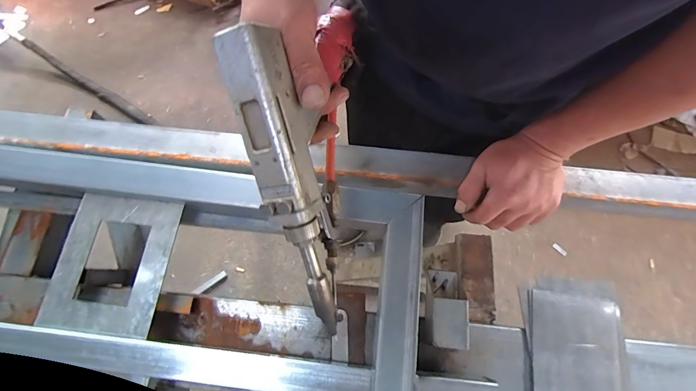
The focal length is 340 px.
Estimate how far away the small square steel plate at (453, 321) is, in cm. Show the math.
Endpoints: (450, 298), (450, 349)
True size ≈ 5.6 cm
Apparent size = 349 − 298 = 51 px
Distance from the camera = focal length × true size / apparent size = 340 × 5.6 / 51 = 37.3 cm
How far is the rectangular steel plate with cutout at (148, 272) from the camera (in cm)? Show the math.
Endpoints: (127, 198), (90, 332)
True size ≈ 15.7 cm
Apparent size = √((127 − 90)² + (332 − 198)²) = 139 px
Distance from the camera = focal length × true size / apparent size = 340 × 15.7 / 139 = 38.4 cm
